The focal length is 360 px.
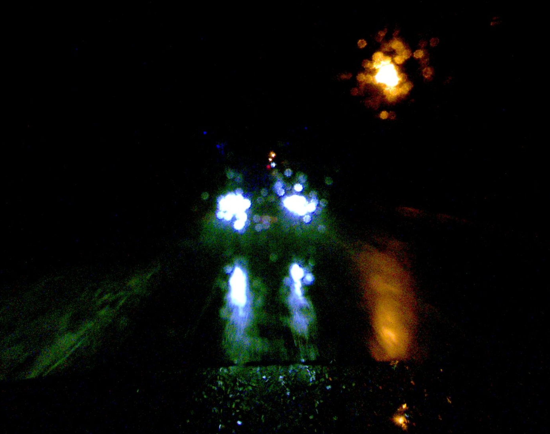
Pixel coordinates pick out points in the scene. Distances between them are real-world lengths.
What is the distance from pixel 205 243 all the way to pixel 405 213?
9340 mm

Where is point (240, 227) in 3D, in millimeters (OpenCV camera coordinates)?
(-802, 245, 8385)

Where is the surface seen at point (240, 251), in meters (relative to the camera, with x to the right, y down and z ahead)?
(-0.78, 0.79, 8.26)

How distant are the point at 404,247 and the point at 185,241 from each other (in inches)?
206

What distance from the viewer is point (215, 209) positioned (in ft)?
59.2

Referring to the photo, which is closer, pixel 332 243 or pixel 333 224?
pixel 332 243

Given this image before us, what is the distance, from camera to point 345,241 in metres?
8.93

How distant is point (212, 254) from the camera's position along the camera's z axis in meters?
7.90

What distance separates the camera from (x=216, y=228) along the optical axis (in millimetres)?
11603

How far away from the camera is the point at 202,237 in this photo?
9.90 m

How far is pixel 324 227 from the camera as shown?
11.2 m

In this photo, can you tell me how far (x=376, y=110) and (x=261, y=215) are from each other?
1445cm

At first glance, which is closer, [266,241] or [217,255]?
[217,255]

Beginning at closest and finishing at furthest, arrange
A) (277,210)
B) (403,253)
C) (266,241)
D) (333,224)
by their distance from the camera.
(403,253), (266,241), (277,210), (333,224)

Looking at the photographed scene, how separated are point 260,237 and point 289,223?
2.78ft

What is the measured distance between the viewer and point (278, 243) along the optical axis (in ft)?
28.5

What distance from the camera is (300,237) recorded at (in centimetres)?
926

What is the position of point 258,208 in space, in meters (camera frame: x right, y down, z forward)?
(-0.39, -0.21, 8.70)

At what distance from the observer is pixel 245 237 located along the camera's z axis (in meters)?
9.75

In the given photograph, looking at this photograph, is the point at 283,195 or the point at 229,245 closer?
the point at 229,245

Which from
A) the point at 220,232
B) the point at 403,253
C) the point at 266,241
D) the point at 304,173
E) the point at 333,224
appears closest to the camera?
the point at 403,253

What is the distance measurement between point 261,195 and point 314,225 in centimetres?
354

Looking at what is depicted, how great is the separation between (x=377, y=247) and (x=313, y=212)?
26.7 ft
